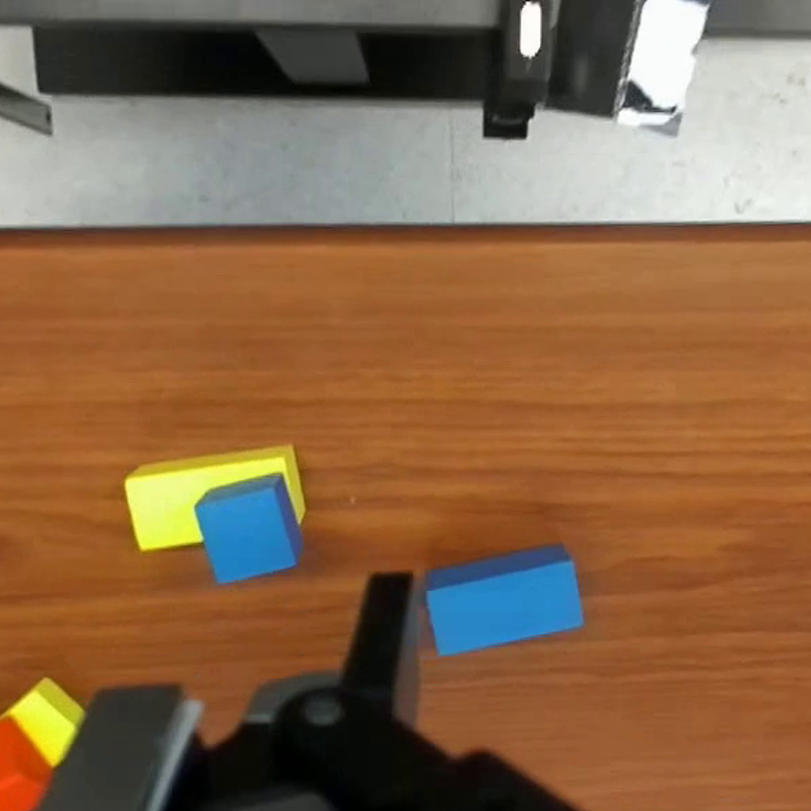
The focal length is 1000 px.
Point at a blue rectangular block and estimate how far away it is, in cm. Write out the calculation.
Location: (245, 514)
Endpoints: (236, 482), (262, 573)
Apparent size = √((262 − 236)² + (573 − 482)²) = 95 px
True size ≈ 3.3 cm
Depth = focal length × true size / apparent size = 1000 × 3.3 / 95 = 34.7 cm
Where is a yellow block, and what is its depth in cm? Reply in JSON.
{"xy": [167, 483], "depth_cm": 37.5}
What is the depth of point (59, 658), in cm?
41.8
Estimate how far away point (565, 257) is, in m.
0.40
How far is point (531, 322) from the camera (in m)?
0.40
